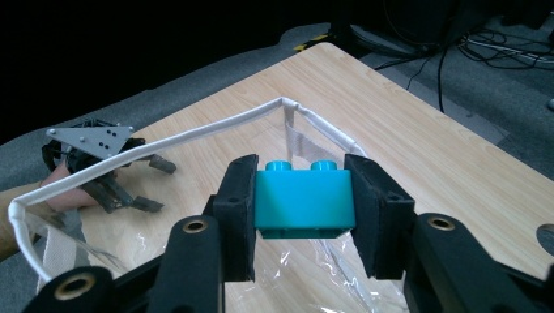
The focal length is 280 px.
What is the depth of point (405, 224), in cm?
7.3
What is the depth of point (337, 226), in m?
0.088
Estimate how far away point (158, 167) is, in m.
0.455
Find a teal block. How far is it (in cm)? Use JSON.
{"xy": [305, 198], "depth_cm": 9.1}
